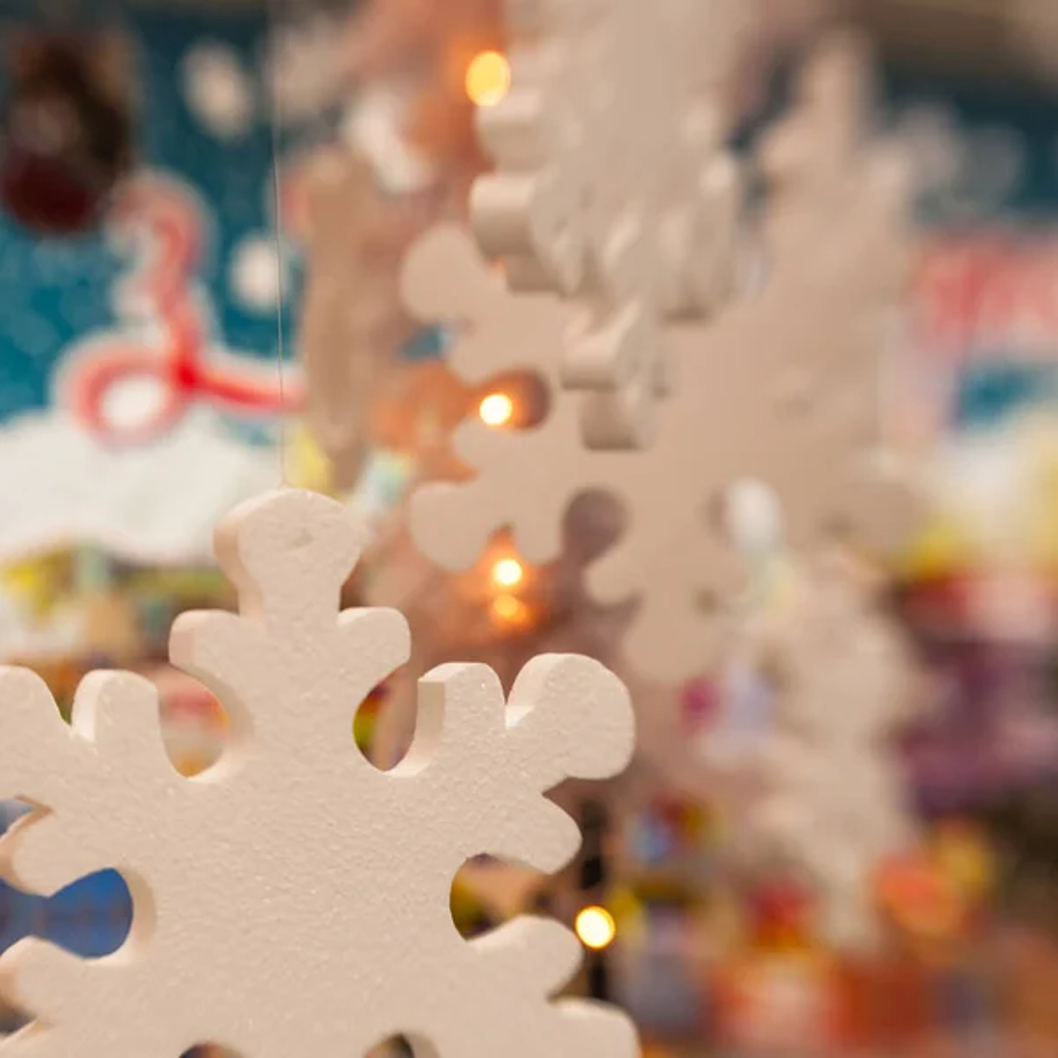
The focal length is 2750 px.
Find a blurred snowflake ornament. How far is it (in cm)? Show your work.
Position in the image: (831, 750)
Endpoints: (831, 940), (834, 563)
Apparent span = √((834 - 831)² + (940 - 563)²) = 377 px
True span ≈ 27.0 cm
Depth = focal length · true span / apparent span = 2750 · 27.0 / 377 = 196.9 cm
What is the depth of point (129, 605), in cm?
161.8
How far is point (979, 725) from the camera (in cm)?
283.9
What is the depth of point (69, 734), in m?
1.160
